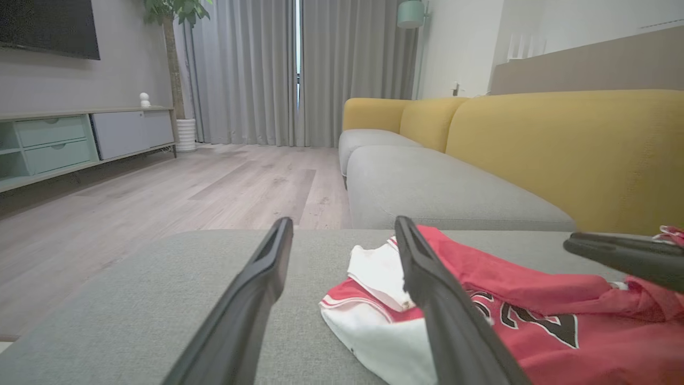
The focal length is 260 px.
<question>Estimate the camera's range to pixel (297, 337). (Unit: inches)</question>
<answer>9 inches</answer>
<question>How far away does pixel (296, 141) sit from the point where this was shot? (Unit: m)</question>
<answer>3.65 meters</answer>
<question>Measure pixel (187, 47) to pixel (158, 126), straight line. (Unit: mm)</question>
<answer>1592 millimeters</answer>
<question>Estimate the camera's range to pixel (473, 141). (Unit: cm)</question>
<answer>132 centimeters</answer>
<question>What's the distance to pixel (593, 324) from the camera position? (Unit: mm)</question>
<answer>242 millimeters</answer>
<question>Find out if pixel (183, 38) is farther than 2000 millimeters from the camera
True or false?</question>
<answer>true</answer>
